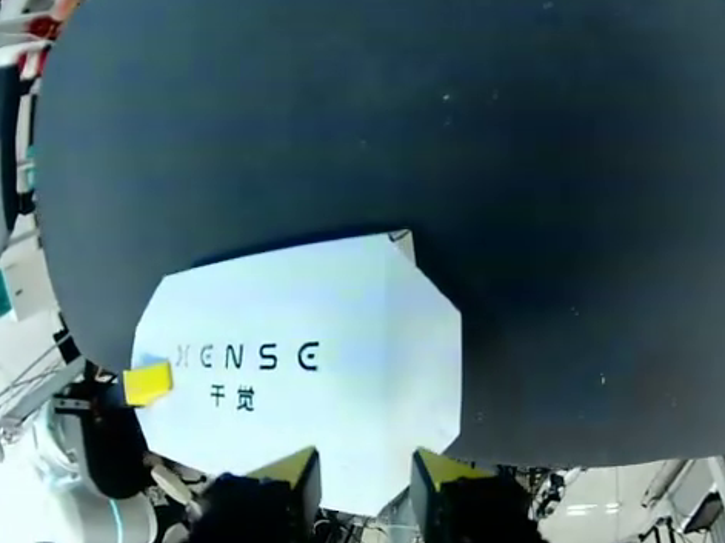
Input: How far off is the spot at pixel (430, 419) from whoever took this picture? [mm]
Output: 150 mm
Input: Which is closer to the camera if you compare the spot at pixel (481, 280) and the spot at pixel (294, 431)?
Output: the spot at pixel (294, 431)
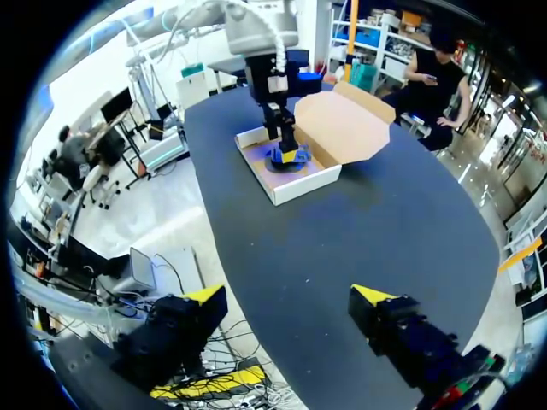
Input: How far off is the spot at pixel (244, 174) from whoever took this picture? [mm]
Output: 358 mm
Input: Which is closer to the camera if you compare the spot at pixel (289, 66) and the spot at pixel (423, 212)?
Output: the spot at pixel (289, 66)
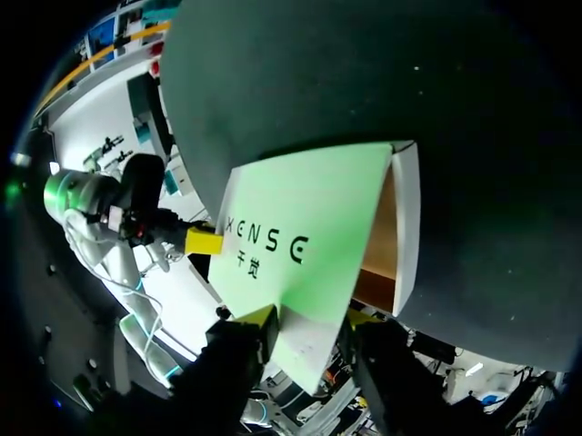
Input: How far off is the spot at pixel (308, 80) from whoever took this picture? [mm]
Output: 119 mm
Input: Which is closer to the camera if you compare the spot at pixel (326, 94) and the spot at pixel (265, 91)?
Output: the spot at pixel (326, 94)
